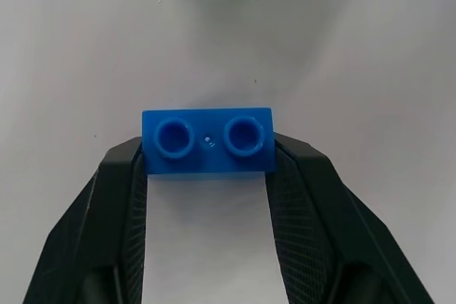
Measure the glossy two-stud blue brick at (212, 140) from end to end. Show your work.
Actual span ≈ 3.2 cm
Edges: (142, 142), (274, 139)
Span in pixels = √((274 − 142)² + (142 − 139)²) = 132 px
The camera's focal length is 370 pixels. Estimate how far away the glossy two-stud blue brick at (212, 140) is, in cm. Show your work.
Distance from the camera = focal length × actual span ÷ span in pixels = 370 × 3.2 ÷ 132 = 9.0 cm
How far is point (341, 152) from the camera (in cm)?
10.6
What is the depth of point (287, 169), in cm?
8.0
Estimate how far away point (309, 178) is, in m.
0.071
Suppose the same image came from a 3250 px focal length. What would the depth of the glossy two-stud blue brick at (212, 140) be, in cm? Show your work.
Distance from the camera = focal length × actual span ÷ span in pixels = 3250 × 3.2 ÷ 132 = 78.8 cm
